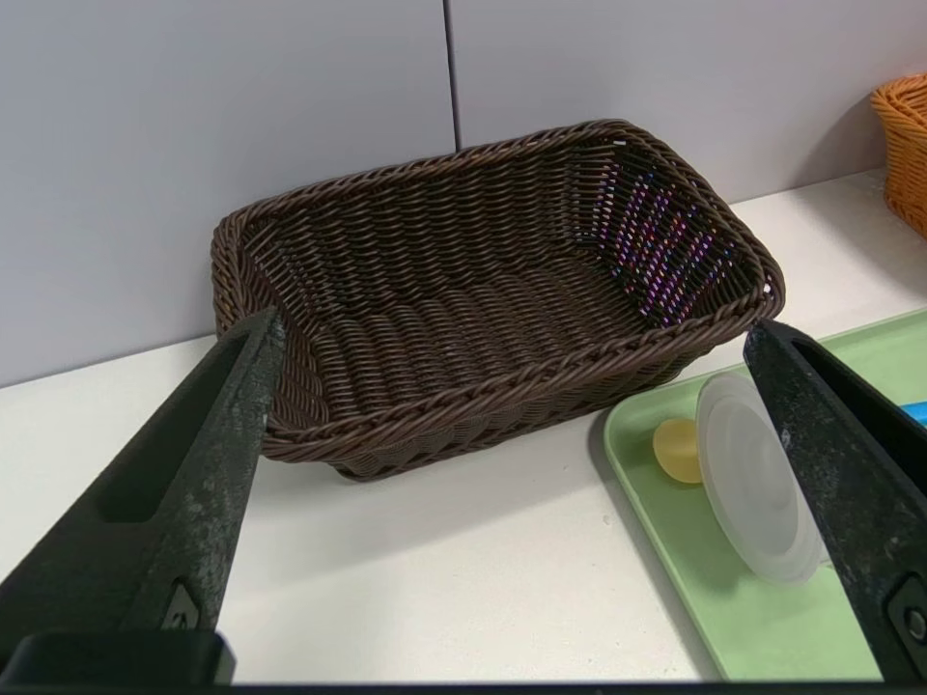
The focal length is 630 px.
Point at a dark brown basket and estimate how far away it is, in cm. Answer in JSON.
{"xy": [504, 278], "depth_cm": 47.4}
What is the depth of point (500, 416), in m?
0.349
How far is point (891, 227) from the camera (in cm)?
50.4
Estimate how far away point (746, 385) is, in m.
0.288
